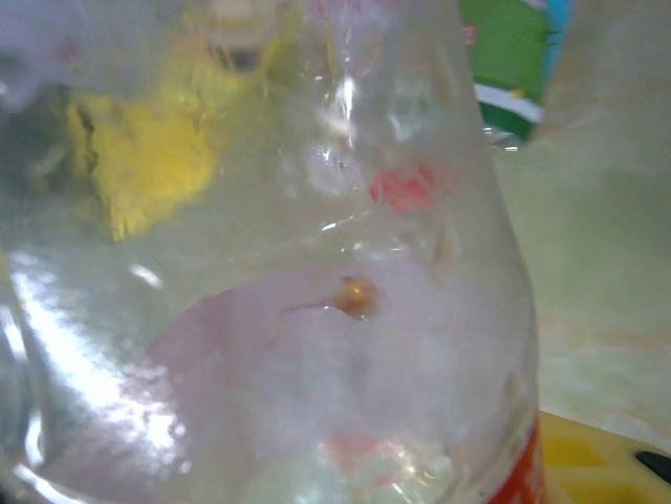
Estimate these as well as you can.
At what distance from the camera does point (608, 243) appear? (Unit: cm) Roughly is fine.
Approx. 17 cm

Is distance camera to point (585, 377) smaller than 40 cm?
Yes

how far away is point (534, 349) from the camera in this shot
(Unit: cm) Roughly is fine.
Approx. 19 cm

